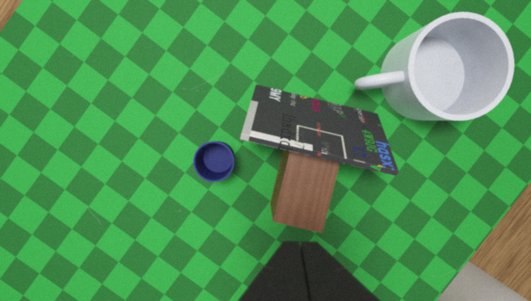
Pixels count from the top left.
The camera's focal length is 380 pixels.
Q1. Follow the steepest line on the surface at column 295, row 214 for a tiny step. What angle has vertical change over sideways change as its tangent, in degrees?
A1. ~0°

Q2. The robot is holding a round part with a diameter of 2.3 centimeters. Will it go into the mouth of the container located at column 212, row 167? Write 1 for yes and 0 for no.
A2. 1

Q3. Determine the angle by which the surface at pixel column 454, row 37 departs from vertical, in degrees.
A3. ~0°

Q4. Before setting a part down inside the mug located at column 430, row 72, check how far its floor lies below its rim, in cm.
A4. ~6.9 centimeters

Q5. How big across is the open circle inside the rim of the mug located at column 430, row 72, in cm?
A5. ~8.1 centimeters

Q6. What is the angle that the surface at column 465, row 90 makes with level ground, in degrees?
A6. ~89°

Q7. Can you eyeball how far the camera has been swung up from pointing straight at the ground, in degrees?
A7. ~4°

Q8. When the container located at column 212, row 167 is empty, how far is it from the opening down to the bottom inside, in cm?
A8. ~4.1 centimeters

